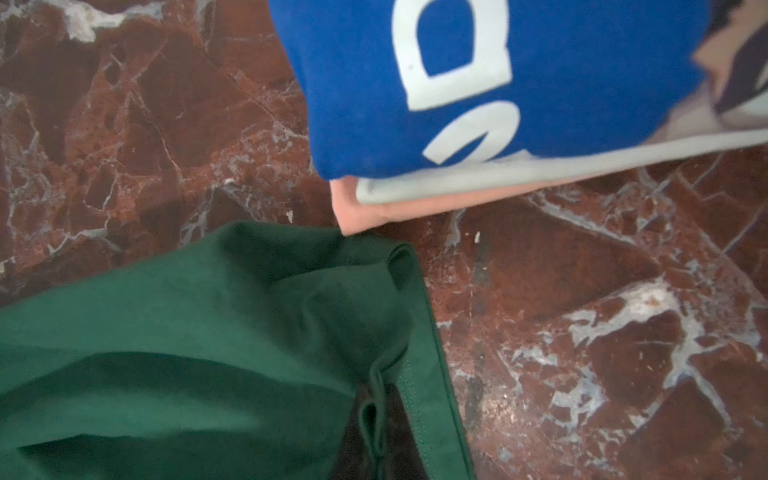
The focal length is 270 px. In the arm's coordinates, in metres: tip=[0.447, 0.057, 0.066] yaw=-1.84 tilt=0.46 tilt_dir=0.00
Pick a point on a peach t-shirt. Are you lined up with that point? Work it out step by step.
Peach t-shirt: pixel (374, 212)
Where the gripper would land: (384, 336)
Offset right in the image ~ -0.002 m
Offset up in the image ~ 0.062 m
Image right, in the arm's axes = (cos(yaw), sin(yaw)) = (cos(-1.84), sin(-1.84)) = (-0.266, -0.964)
Image up, in the arm's axes = (-sin(yaw), cos(yaw)) = (0.964, -0.266)
Move = offset right * image right + offset up * image up = -0.002 * (-0.266, -0.964) + 0.062 * (0.964, -0.266) = (0.060, -0.015) m
Goal = tip + move = (0.447, 0.057) + (0.060, -0.015) = (0.507, 0.042) m
Distance to move = sqrt(0.060**2 + (-0.015)**2) = 0.062 m
Lined up (within 0.02 m)? 0.062 >= 0.02, so no
